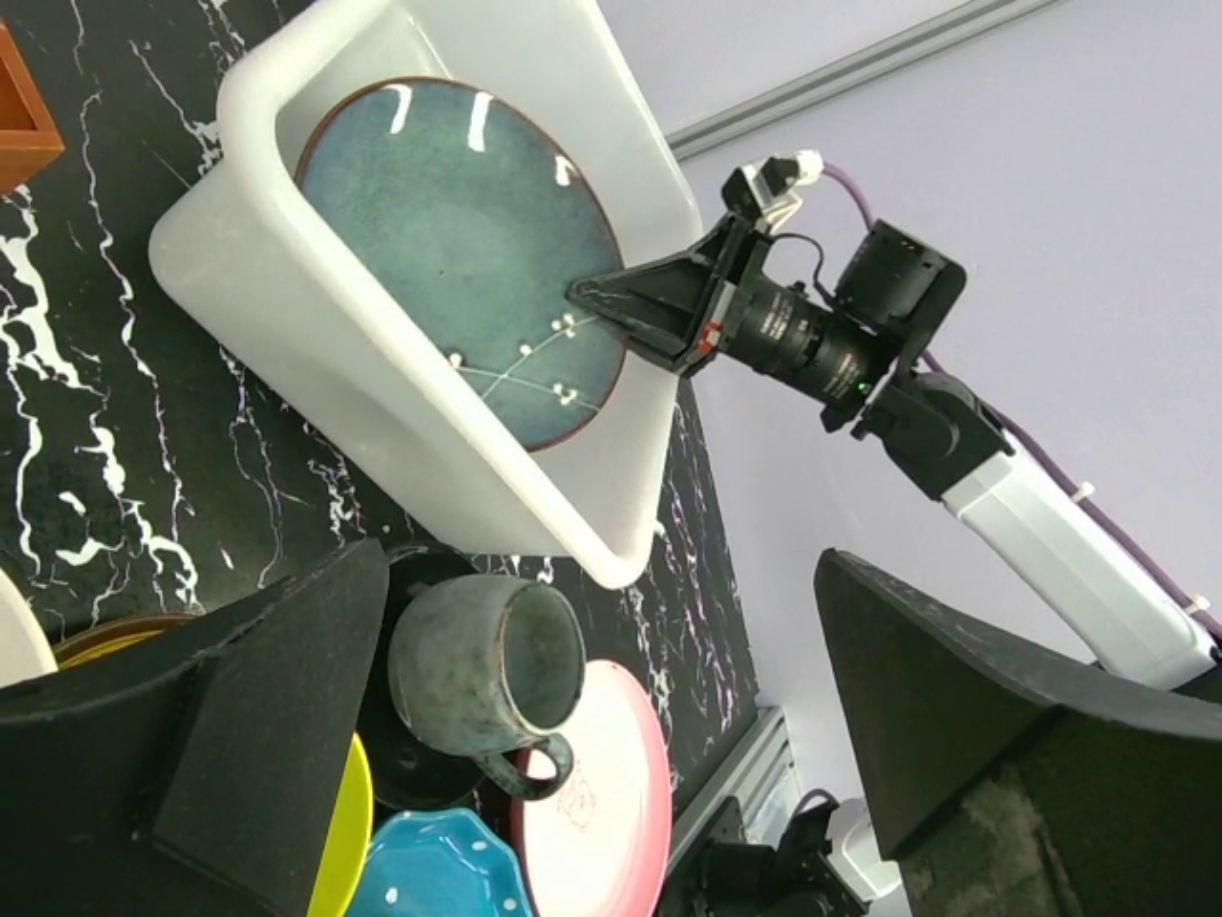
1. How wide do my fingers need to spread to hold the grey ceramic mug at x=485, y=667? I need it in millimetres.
around 104 millimetres
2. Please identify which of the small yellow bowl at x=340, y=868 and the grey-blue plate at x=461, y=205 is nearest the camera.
the small yellow bowl
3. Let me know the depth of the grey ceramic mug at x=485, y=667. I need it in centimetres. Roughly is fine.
around 36 centimetres
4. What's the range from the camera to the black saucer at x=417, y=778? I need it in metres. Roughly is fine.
around 0.40 metres
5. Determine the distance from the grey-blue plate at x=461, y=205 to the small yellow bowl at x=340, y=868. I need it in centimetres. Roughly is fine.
around 34 centimetres
